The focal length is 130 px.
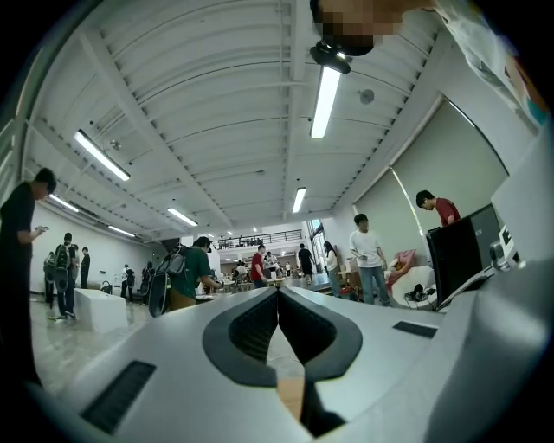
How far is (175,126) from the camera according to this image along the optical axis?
4.233ft

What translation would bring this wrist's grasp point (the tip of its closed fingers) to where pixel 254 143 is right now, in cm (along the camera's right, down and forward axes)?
(-34.3, -130.7, 175.4)

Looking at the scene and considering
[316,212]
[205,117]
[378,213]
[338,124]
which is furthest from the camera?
[316,212]

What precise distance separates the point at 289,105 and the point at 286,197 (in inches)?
89.51

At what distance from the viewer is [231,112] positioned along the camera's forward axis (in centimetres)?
133.7

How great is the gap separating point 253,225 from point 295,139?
326.9 centimetres

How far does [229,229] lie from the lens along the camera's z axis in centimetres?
447.7

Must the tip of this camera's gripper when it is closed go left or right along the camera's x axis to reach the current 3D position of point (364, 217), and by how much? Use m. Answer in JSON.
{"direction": "right", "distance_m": 1.346}

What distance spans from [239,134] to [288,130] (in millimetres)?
723

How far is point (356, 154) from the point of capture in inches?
89.41

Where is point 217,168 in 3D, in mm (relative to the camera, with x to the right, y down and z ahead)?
(-1090, -1013, 2219)

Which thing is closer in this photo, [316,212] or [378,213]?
[378,213]

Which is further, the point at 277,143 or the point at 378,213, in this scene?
the point at 378,213

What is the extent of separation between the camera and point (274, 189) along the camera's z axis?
318.5cm

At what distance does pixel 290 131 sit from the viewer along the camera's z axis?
5.262 ft

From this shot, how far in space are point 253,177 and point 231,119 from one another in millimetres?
1293

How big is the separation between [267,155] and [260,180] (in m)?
0.695

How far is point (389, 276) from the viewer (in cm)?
172.9

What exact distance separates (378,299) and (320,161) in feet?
10.056

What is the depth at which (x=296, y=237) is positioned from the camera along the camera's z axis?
5084mm

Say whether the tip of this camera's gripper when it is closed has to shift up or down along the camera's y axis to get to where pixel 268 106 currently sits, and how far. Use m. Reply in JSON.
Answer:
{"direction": "up", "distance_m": 1.541}

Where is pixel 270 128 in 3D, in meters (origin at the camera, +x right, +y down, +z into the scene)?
(-0.082, -1.375, 1.666)

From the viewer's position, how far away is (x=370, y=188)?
285.3cm

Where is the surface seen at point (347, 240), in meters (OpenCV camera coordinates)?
(2.382, 0.622, 4.025)

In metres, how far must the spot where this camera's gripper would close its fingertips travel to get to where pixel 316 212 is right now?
4.806

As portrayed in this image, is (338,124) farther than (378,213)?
No

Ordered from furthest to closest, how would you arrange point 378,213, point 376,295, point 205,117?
point 378,213
point 376,295
point 205,117
